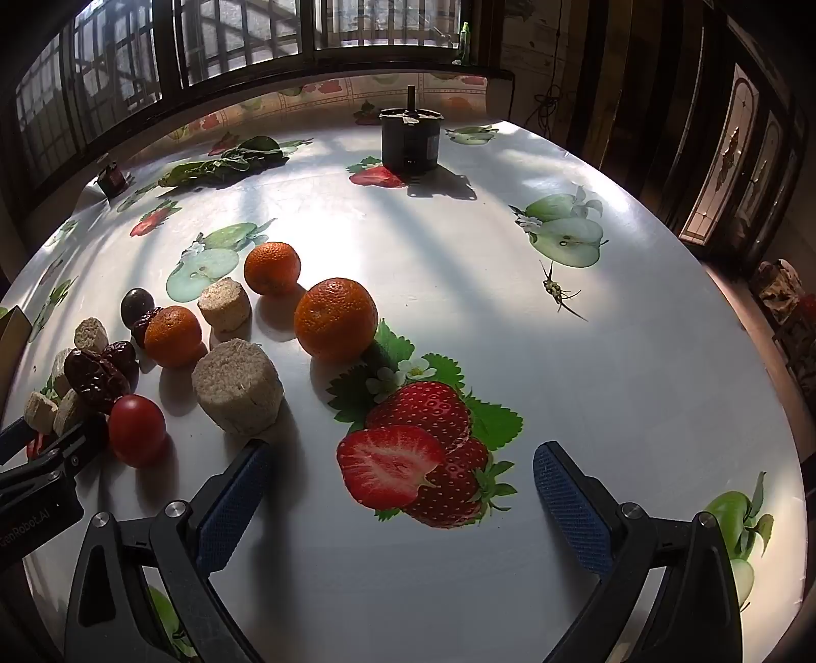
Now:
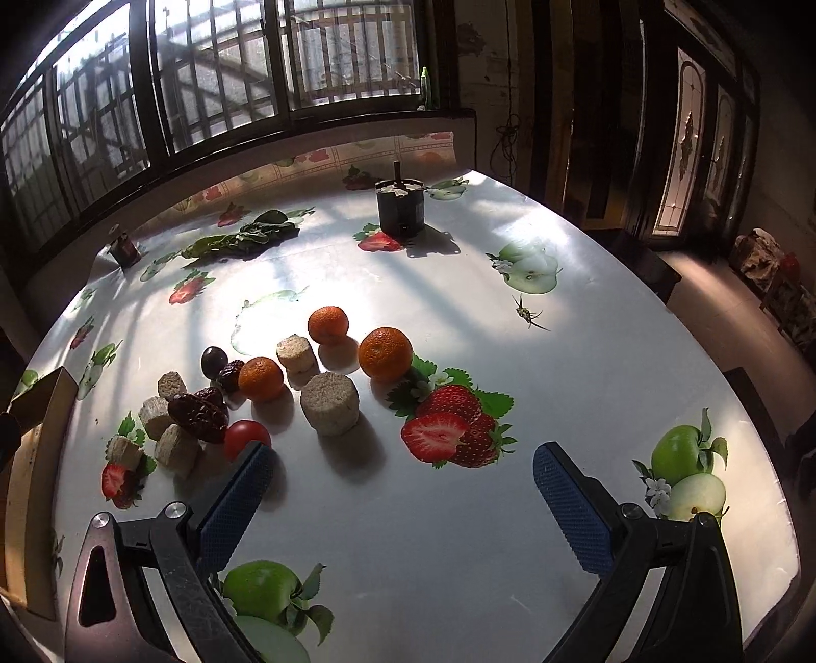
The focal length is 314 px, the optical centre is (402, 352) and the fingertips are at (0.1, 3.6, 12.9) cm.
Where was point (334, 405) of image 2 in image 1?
[231, 397]
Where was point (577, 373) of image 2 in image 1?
[618, 390]
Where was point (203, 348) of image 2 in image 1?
[129, 289]
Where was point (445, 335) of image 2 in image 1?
[437, 301]
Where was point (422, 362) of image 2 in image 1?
[393, 337]
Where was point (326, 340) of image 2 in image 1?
[263, 289]
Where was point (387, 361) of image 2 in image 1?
[331, 331]
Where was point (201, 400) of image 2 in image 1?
[100, 359]
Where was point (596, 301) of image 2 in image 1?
[650, 289]
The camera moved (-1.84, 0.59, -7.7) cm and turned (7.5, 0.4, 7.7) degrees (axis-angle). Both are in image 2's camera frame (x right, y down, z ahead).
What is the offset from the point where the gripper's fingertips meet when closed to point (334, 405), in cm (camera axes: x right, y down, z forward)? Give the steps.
In image 1: (231, 397)
Lens distortion: too large to triangulate
Estimated depth ≈ 16.8 cm
Right of the camera ≈ -3.8 cm
Down from the camera ≈ 2.9 cm
From the fingertips = (right, down, depth) - fingertips = (-3.8, 2.9, 16.8) - (0.1, 3.6, 12.9) = (-3.9, -0.7, 3.9) cm
Would the fingertips close on that exact spot? no
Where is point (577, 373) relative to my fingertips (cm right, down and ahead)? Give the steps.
In image 1: (618, 390)
Lens distortion: too large to triangulate
Estimated depth ≈ 20.2 cm
Right of the camera ≈ 12.6 cm
Down from the camera ≈ 1.5 cm
From the fingertips = (right, down, depth) - fingertips = (12.6, 1.5, 20.2) - (0.1, 3.6, 12.9) = (12.5, -2.1, 7.3) cm
Would the fingertips close on that exact spot? no
